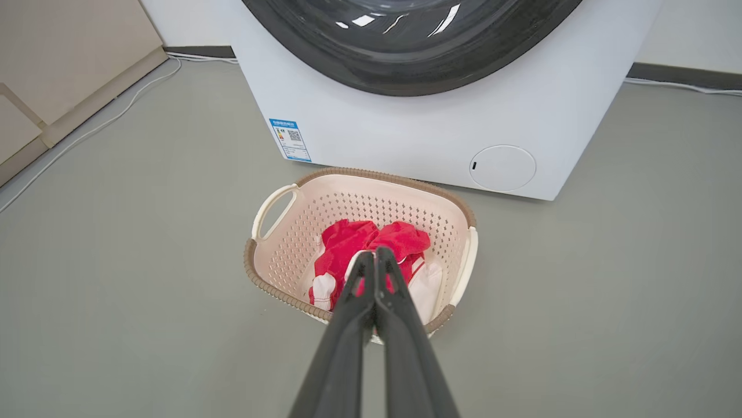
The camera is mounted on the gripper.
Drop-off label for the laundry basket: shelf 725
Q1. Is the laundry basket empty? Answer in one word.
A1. No

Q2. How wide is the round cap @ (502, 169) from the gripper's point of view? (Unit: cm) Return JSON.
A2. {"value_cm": 11.3}

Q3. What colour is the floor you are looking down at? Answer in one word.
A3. Grey

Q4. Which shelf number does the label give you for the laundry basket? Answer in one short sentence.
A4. The laundry basket should go to shelf 725.

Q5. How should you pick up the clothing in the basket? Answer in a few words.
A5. Pinch a fold and lift gently.

